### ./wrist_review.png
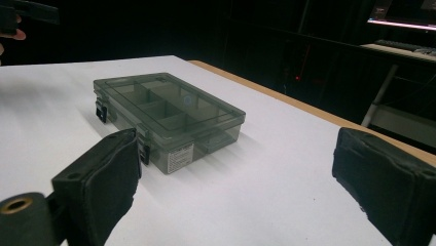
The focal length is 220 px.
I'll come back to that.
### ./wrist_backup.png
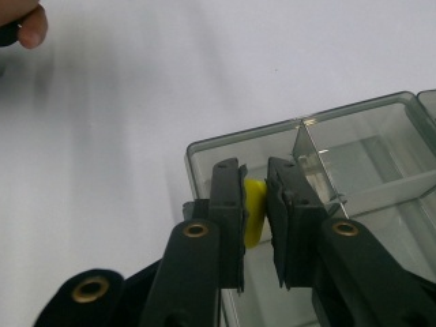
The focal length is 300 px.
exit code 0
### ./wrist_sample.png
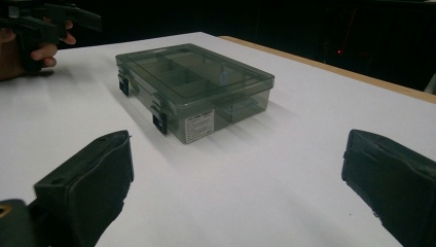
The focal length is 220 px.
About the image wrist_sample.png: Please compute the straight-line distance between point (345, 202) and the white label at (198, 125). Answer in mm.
144 mm
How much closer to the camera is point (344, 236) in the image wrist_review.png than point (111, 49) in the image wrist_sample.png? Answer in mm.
319 mm
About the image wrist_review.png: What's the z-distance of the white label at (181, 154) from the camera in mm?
250 mm
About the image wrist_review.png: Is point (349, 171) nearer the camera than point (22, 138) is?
yes
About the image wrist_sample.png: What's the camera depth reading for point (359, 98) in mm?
328 mm
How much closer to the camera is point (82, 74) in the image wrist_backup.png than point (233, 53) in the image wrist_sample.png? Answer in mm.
270 mm
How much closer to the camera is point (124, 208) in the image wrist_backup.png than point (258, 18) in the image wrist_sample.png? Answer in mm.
1324 mm
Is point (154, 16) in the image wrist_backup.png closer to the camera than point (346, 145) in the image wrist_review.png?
no
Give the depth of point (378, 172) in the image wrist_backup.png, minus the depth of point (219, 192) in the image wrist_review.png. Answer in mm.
-53 mm
